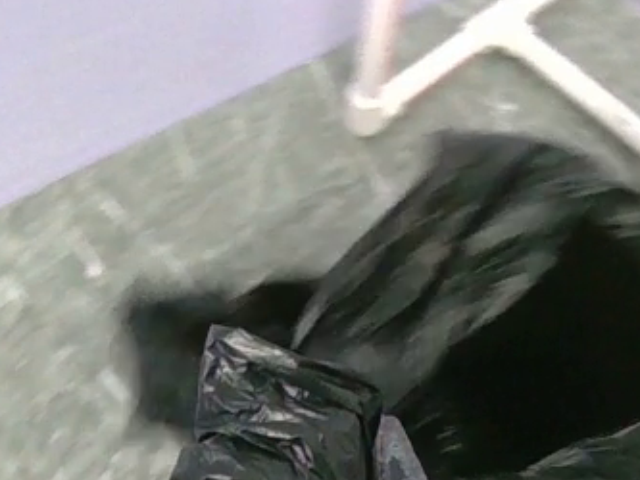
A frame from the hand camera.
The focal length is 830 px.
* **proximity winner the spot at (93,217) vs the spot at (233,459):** The spot at (233,459).
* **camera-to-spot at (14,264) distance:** 66.2 cm.
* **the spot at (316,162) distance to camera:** 73.5 cm.
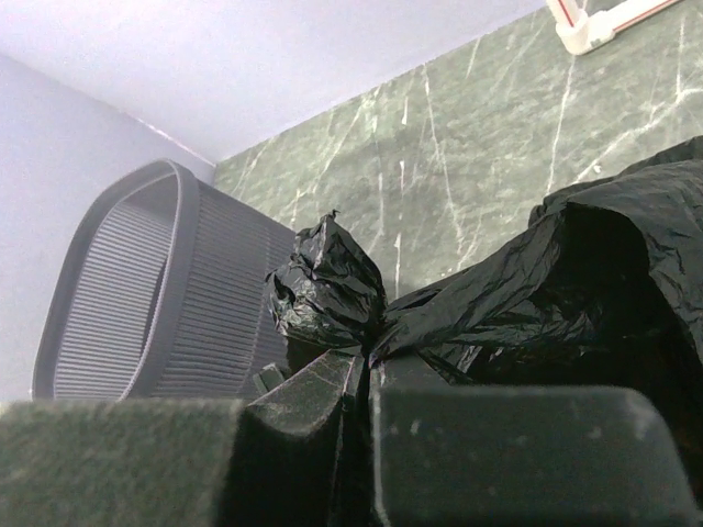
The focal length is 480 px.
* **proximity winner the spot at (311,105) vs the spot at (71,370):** The spot at (71,370).
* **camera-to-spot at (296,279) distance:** 12.1 cm.
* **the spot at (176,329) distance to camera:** 38.4 cm.
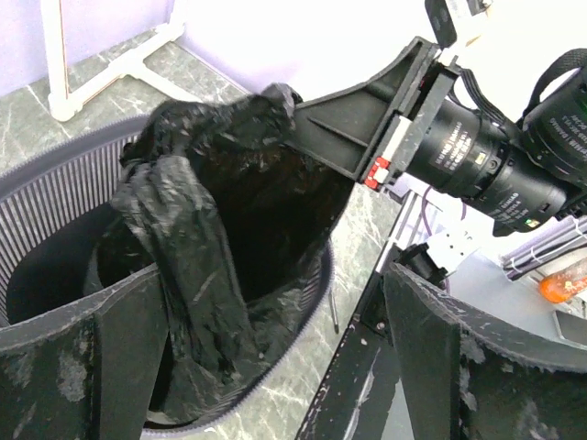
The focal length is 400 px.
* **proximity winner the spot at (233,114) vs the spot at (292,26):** The spot at (233,114).
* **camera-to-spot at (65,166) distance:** 33.5 cm.
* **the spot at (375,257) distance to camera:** 79.1 cm.
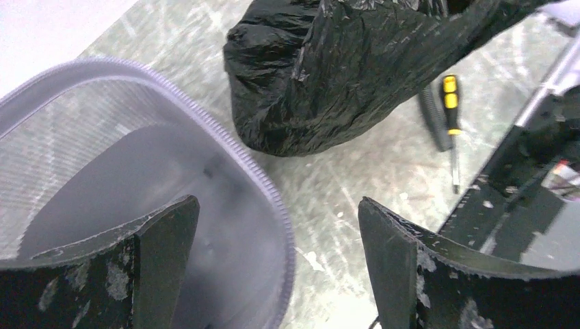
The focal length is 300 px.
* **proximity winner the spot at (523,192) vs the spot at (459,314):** The spot at (459,314).
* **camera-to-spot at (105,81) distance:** 24.3 cm.
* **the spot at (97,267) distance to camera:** 7.1 cm.
